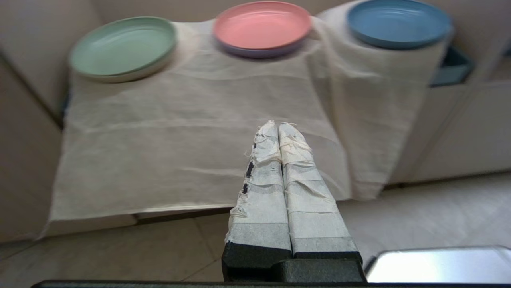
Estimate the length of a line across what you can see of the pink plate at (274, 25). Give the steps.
Real size: about 19.5 cm
Endpoints: (214, 25), (311, 25)
Size in the image = 311 - 214 = 97 px
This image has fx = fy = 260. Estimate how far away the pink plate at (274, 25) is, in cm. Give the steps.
Depth = focal length * real size / size in the image = 260 * 19.5 / 97 = 52.3 cm
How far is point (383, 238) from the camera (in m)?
0.74
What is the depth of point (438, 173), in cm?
78.1
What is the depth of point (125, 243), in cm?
77.0
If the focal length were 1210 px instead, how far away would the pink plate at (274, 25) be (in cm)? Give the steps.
Depth = focal length * real size / size in the image = 1210 * 19.5 / 97 = 243.2 cm
